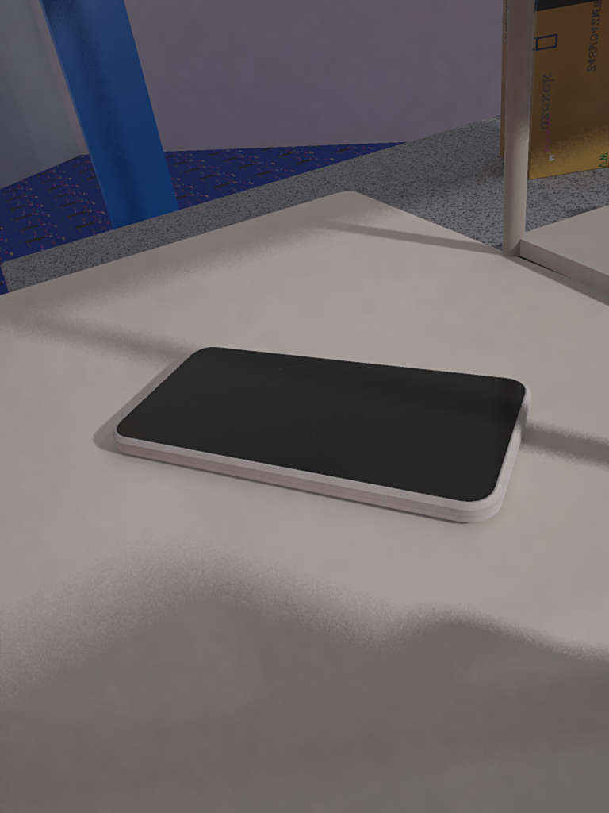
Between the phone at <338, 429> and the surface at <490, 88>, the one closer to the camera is the phone at <338, 429>.
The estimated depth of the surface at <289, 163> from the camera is 3.152 m.
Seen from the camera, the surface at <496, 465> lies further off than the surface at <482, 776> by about 0.065 m.
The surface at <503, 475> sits 0.196 m from the camera.
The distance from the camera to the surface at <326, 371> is 0.259 m.
